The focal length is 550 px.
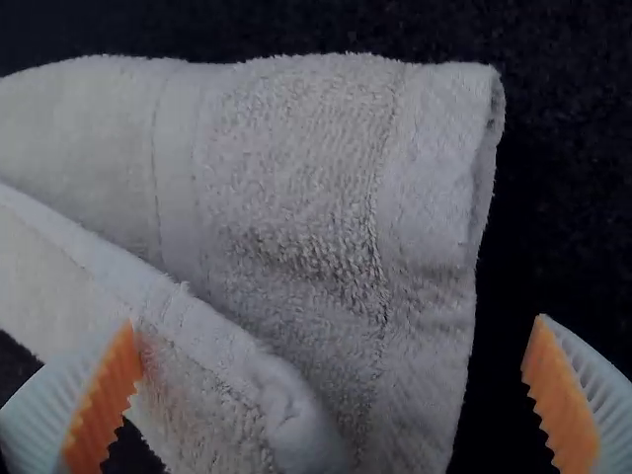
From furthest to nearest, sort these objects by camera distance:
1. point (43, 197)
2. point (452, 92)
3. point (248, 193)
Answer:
1. point (43, 197)
2. point (248, 193)
3. point (452, 92)

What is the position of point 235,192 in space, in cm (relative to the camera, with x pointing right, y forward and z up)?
(-2.0, 12.5, 1.3)

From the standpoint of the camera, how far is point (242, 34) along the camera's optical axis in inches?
5.95

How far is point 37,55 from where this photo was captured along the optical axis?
207 millimetres

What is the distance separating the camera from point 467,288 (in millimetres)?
103

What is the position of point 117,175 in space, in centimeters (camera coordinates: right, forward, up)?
(-6.2, 15.3, 2.2)

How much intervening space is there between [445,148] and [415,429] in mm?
59

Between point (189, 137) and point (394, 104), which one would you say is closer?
point (394, 104)

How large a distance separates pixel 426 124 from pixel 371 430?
0.217 feet

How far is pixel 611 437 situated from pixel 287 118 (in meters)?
0.10

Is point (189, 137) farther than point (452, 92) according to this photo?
Yes

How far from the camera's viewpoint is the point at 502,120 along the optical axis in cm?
11.0

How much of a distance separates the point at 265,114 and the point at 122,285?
0.180 feet

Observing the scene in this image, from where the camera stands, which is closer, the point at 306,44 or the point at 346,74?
the point at 346,74

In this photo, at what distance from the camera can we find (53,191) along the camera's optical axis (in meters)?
0.17

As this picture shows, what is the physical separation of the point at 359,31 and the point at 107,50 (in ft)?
0.34

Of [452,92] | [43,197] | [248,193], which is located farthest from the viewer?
[43,197]

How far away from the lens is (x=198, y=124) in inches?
5.19

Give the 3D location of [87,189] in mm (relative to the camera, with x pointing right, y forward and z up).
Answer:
(-76, 160, 19)

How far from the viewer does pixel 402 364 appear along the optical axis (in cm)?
11.2

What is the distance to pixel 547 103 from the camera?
11.2 cm

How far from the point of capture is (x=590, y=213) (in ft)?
0.35

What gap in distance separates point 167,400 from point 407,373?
56 mm
